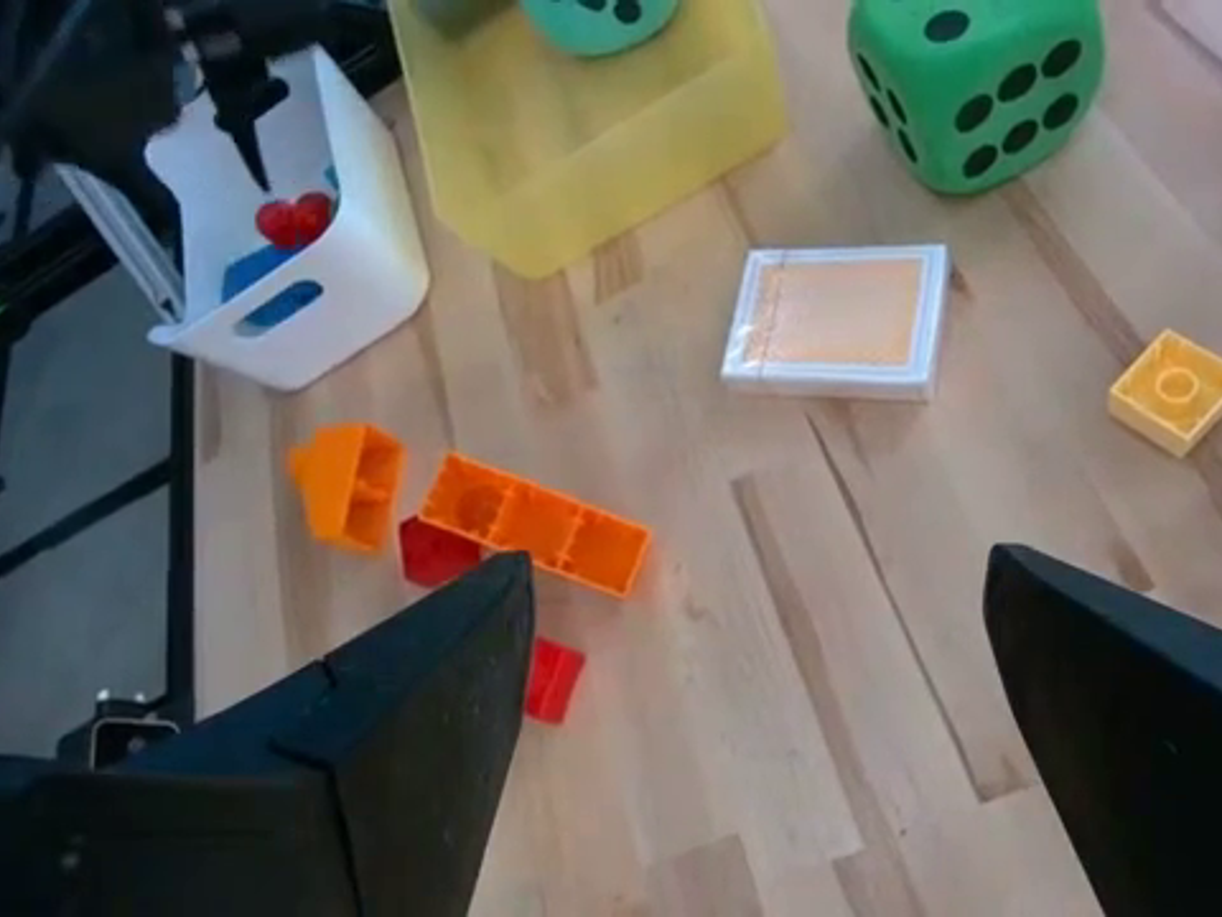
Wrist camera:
**On the screen, to get to the green die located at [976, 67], which vertical direction does the red block located at [558, 661] need to take?
A: up
B: down**
A

**Across the image, toward the red block located at [558, 661], which way does the yellow block located at [1174, 393] need to go? Left or right?
A: right
B: left**
B

**Without touching the camera, which way should the green die be moved sideways so that it's centred horizontally in the frame?
A: left
B: right**
A

**What vertical direction in the picture is the green die from the yellow block located at [1174, 393], up or down?
A: down
B: up**
B

**is a 1.8 centimeters opening between the fingers too small for the yellow block located at [1174, 393]?
A: Yes
B: No**
A

